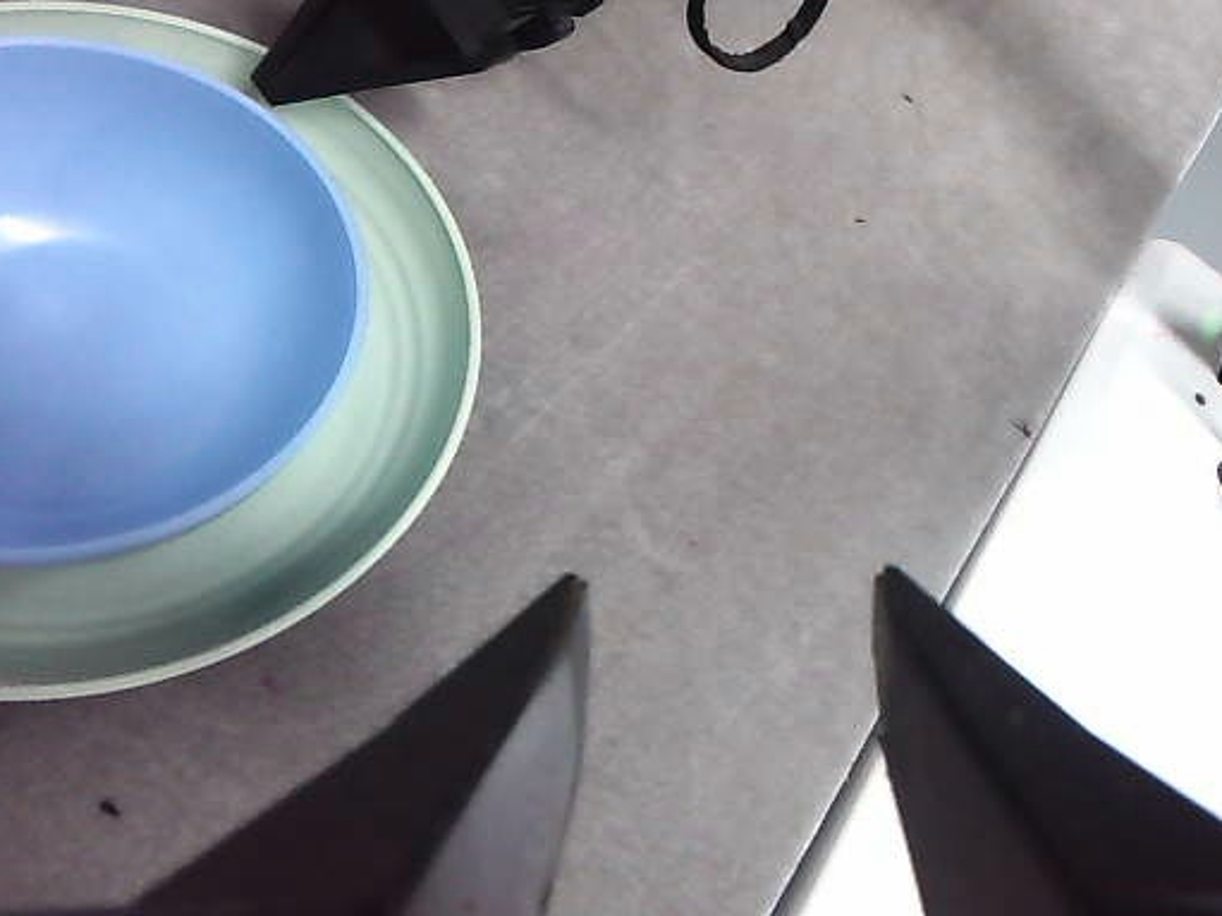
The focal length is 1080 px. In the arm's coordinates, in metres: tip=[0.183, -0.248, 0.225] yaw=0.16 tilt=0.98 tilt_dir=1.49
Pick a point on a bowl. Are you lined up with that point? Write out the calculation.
Bowl: pixel (118, 295)
Going straight down, the gripper lands at: (472, 864)
Offset right in the picture ~ -0.121 m
Offset up in the picture ~ 0.140 m
Picture right, in the arm's axes = (cos(yaw), sin(yaw)) = (cos(0.16), sin(0.16)) = (0.987, 0.159)
Picture up, in the arm's axes = (-sin(yaw), cos(yaw)) = (-0.159, 0.987)
Move = offset right * picture right + offset up * picture up = -0.121 * (0.987, 0.159) + 0.140 * (-0.159, 0.987) = (-0.142, 0.119) m
Goal = tip + move = (0.183, -0.248) + (-0.142, 0.119) = (0.041, -0.129) m
Length of the move = sqrt((-0.142)**2 + 0.119**2) = 0.185 m
Lined up (within 0.02 m)? 0.185 >= 0.02, so no
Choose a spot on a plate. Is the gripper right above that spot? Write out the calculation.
Plate: pixel (431, 319)
Going straight down, the gripper lands at: (472, 864)
Offset right in the picture ~ -0.036 m
Offset up in the picture ~ 0.146 m
Picture right, in the arm's axes = (cos(yaw), sin(yaw)) = (cos(0.16), sin(0.16)) = (0.987, 0.159)
Picture up, in the arm's axes = (-sin(yaw), cos(yaw)) = (-0.159, 0.987)
Move = offset right * picture right + offset up * picture up = -0.036 * (0.987, 0.159) + 0.146 * (-0.159, 0.987) = (-0.059, 0.138) m
Goal = tip + move = (0.183, -0.248) + (-0.059, 0.138) = (0.124, -0.110) m
Length of the move = sqrt((-0.059)**2 + 0.138**2) = 0.150 m
Lined up (within 0.02 m)? 0.150 >= 0.02, so no
